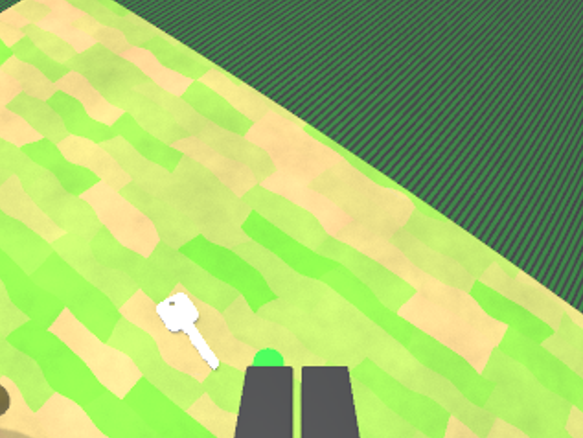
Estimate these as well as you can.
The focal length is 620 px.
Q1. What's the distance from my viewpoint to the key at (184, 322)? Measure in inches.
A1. I'd say 14.4 in.

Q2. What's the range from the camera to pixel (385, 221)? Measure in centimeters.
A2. Close to 43.0 cm.

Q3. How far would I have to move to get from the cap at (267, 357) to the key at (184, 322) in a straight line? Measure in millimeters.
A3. Around 56 mm.

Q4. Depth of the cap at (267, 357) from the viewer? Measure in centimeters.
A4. Maybe 34.9 cm.

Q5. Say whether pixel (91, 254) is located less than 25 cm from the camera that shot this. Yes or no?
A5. no

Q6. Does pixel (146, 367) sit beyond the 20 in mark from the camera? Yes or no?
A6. no

